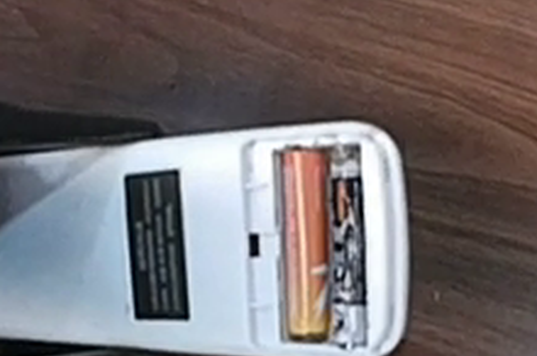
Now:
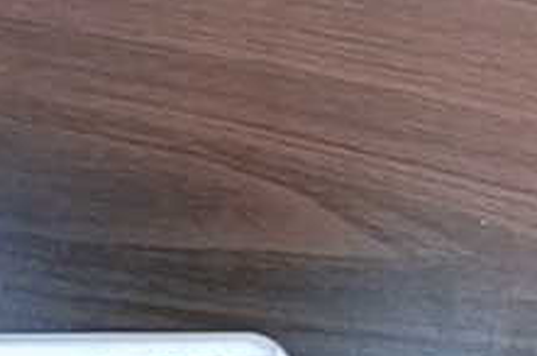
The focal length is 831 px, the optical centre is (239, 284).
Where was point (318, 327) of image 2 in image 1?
[528, 246]
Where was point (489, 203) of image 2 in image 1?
out of view
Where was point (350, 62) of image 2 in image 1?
out of view
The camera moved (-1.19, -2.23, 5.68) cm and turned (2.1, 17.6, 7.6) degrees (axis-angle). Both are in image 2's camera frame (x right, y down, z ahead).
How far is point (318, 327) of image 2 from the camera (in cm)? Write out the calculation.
In image 1: (528, 246)
Lens distortion: too large to triangulate
Estimated depth ≈ 23.3 cm
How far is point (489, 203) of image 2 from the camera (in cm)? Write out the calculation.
In image 1: out of view, so can't triangulate
Estimated depth ≈ 24.0 cm
